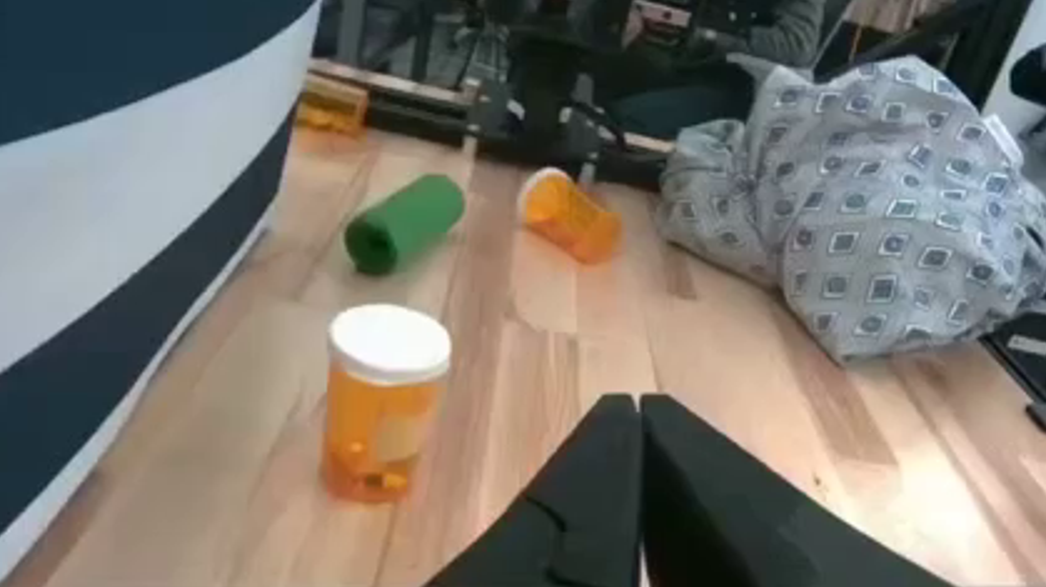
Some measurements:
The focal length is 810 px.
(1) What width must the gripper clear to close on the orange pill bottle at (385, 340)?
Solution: ~4.2 cm
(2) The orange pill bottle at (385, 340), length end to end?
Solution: ~8.0 cm
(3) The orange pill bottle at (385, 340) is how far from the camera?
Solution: ~30.9 cm
